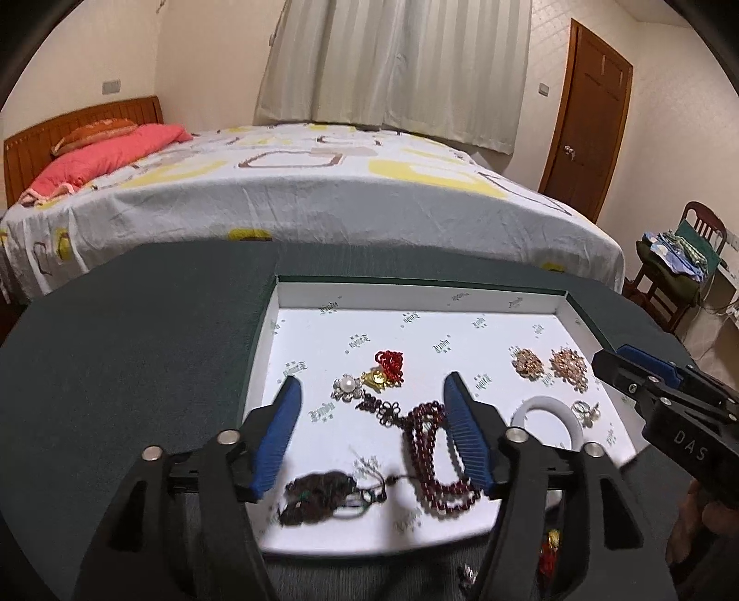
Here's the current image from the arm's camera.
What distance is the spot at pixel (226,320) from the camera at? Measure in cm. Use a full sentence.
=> Looking through the camera, the spot at pixel (226,320) is about 24.6 centimetres away.
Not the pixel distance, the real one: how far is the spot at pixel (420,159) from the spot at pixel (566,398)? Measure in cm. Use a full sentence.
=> The spot at pixel (566,398) lies at a distance from the spot at pixel (420,159) of about 65.2 centimetres.
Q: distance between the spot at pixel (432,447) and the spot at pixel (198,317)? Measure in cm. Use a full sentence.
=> Taking depth into account, the spot at pixel (432,447) and the spot at pixel (198,317) are 23.8 centimetres apart.
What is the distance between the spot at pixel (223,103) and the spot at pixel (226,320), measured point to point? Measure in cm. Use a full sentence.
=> The actual distance between the spot at pixel (223,103) and the spot at pixel (226,320) is close to 189.5 centimetres.
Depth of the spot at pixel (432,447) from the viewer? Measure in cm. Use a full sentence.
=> The z-distance from the camera to the spot at pixel (432,447) is 16.0 centimetres.
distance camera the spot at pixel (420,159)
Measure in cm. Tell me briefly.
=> The depth of the spot at pixel (420,159) is 65.5 centimetres.
